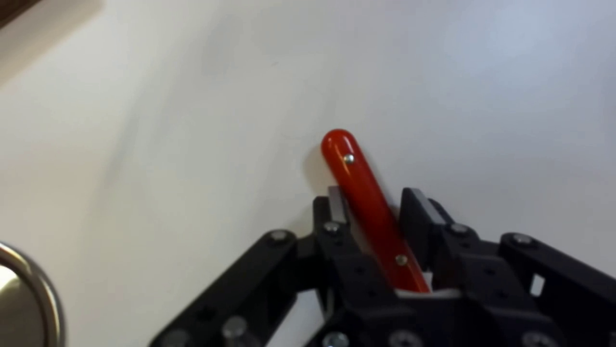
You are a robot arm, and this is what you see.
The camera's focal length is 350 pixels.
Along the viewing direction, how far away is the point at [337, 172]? Roughly 170 mm from the viewpoint.
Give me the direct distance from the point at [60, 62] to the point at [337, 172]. Just about 157 mm.
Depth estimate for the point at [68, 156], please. 178 mm, roughly.
